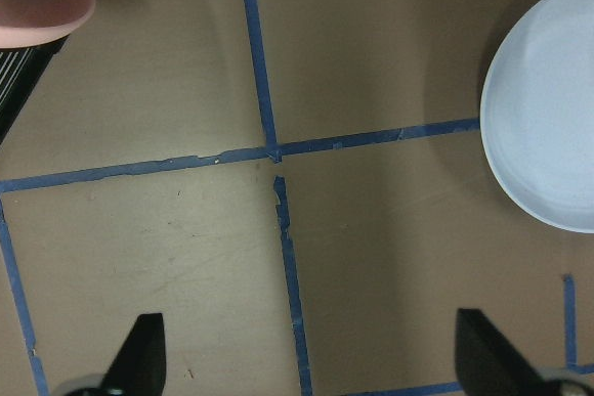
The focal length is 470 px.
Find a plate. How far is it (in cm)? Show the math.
Position in the image: (538, 93)
Edges: (537, 4), (537, 217)
Apparent size = 217 - 4 = 213 px
Real size ≈ 16.4 cm
Distance from the camera = focal length × real size / apparent size = 470 × 16.4 / 213 = 36.2 cm
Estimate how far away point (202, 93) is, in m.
0.39
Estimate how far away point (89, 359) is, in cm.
43.1
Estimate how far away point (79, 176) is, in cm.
39.8
